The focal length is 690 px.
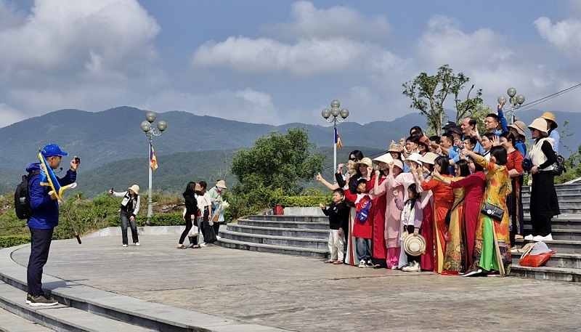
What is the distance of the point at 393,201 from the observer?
11055 millimetres

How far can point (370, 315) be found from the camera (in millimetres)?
6469

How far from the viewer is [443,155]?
449 inches

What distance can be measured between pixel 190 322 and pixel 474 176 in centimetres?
520

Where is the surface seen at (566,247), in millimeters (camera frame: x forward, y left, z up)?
(9773, -3915, -1153)

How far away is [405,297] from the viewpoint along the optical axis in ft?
25.0

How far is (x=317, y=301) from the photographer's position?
24.4ft

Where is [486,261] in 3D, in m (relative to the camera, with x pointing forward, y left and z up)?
(9.45, -2.69, -1.30)

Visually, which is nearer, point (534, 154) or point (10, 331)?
point (10, 331)

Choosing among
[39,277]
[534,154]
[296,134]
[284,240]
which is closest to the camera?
[39,277]

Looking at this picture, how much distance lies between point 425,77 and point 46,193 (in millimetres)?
31284

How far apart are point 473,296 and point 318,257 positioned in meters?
6.00

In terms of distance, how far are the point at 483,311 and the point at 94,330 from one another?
3.69 metres

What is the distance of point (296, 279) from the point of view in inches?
376

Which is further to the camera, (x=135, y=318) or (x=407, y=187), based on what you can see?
(x=407, y=187)

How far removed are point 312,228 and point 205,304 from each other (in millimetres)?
9027

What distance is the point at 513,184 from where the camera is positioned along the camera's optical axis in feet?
33.1

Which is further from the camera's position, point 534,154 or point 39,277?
point 534,154

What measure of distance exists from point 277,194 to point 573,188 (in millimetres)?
12495

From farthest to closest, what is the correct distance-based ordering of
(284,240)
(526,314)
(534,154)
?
(284,240)
(534,154)
(526,314)

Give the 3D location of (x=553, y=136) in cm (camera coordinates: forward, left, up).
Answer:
(1033, -394, 43)

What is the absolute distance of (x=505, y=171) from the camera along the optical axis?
9.45 meters

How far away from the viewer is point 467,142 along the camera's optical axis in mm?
10062
